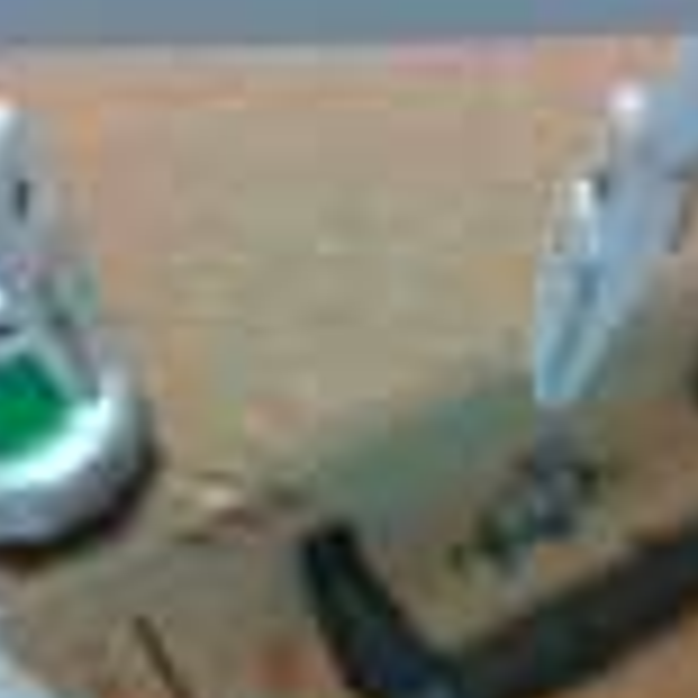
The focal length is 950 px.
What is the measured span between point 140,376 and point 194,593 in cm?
8.0

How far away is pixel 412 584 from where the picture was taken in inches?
15.83

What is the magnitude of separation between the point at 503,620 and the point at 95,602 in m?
0.140

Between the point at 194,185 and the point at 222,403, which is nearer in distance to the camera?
the point at 222,403

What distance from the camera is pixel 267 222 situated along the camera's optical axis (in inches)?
15.78

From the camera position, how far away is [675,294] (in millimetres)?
368

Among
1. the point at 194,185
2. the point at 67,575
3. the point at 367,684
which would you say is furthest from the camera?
the point at 194,185

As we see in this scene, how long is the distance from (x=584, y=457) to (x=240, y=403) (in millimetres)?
159

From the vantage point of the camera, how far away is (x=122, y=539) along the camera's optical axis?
0.985 feet

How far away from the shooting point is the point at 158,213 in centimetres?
41.3

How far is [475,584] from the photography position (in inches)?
16.70

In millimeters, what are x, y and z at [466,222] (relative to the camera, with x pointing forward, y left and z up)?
(387, -48, 52)

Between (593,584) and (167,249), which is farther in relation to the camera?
(167,249)

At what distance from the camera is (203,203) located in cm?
41.4

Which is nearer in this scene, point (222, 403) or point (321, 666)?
point (222, 403)

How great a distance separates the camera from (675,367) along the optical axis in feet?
1.303

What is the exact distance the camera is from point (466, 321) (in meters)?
0.348

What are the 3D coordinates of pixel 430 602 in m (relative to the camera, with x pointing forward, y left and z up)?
(0.415, -0.035, -0.110)

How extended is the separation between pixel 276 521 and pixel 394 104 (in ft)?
0.717

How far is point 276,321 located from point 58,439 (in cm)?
10.0

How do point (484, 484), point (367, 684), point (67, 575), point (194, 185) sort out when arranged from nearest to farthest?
point (67, 575)
point (367, 684)
point (484, 484)
point (194, 185)

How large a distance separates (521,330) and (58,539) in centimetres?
17.1

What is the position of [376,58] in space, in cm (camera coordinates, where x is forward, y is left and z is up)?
(48.2, -1.4, 14.7)
